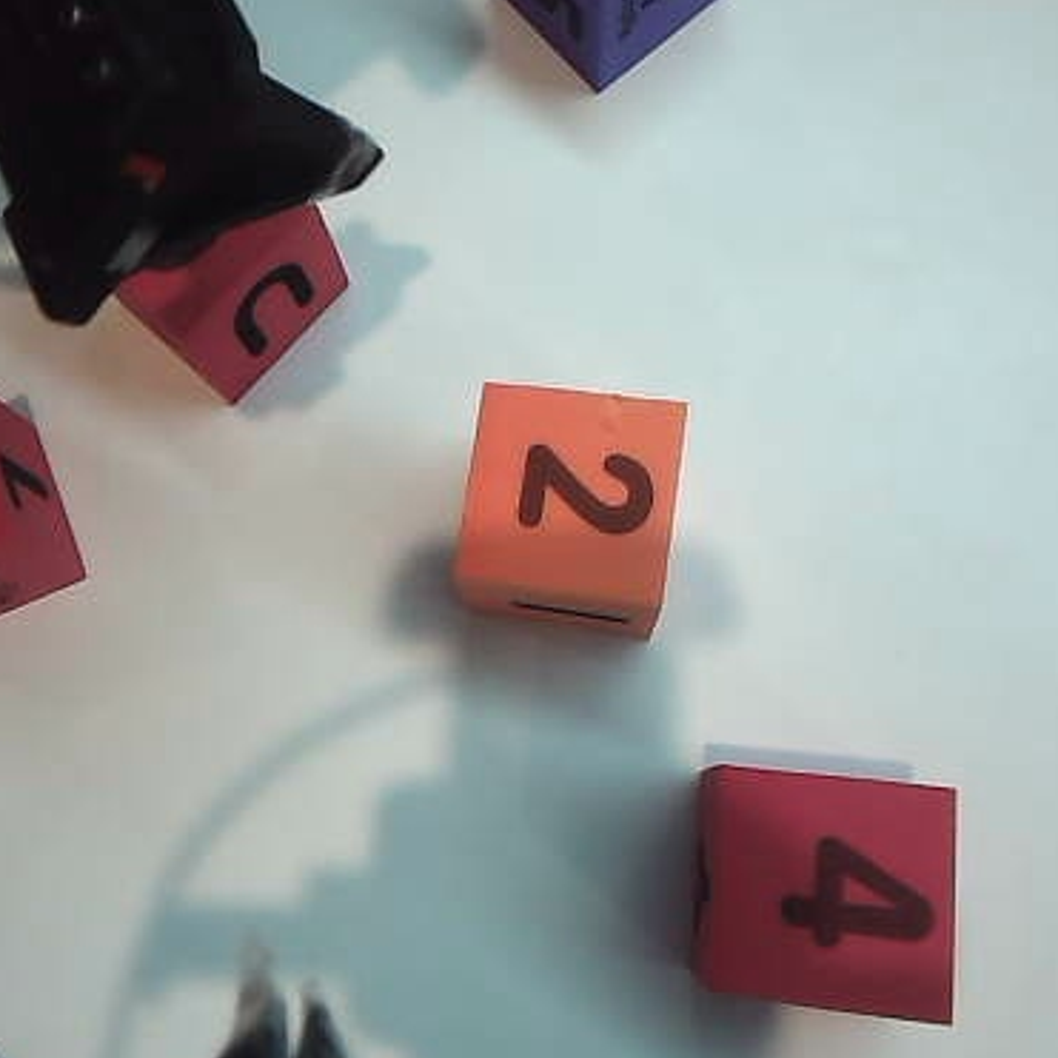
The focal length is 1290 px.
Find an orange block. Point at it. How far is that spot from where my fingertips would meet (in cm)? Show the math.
Where the fingertips would meet: pixel (288, 1036), depth ≈ 9.6 cm
Orange block: pixel (574, 471), depth ≈ 31.1 cm
Forward = object depth - fingertip depth = 31.1 - 9.6 = 21.5 cm
Right of the fingertips ≈ 4.9 cm
Down from the fingertips ≈ -5.2 cm
Distance = √(forward² + right² + down²) = √(21.5² + 4.9² + (-5.2)²) = 22.7 cm
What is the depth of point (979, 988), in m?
0.321
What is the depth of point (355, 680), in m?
0.357
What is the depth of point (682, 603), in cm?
35.1
